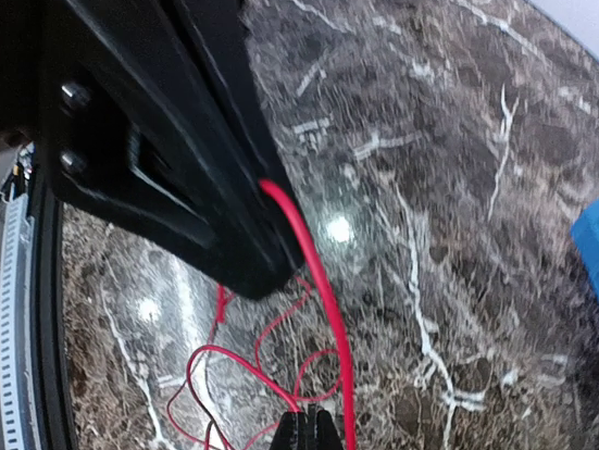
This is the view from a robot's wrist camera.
camera-to-point at column 271, row 433 minus camera-to-point at column 216, row 226? Answer in a sentence.
Along the optical axis, the point at column 271, row 433 is offset behind the point at column 216, row 226 by 17.9cm.
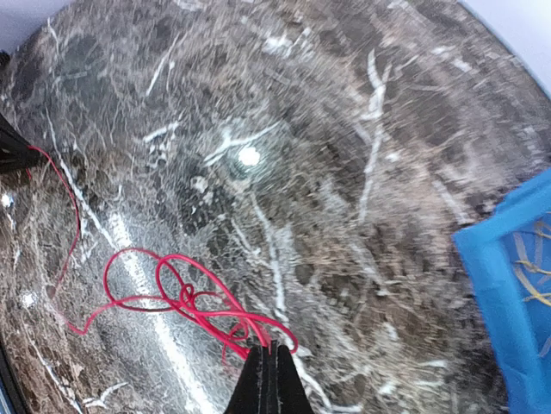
camera-to-point at column 231, row 97 minus camera-to-point at column 365, row 399? Answer in a sentence.
Along the optical axis, the point at column 231, row 97 is offset behind the point at column 365, row 399 by 7.2cm.
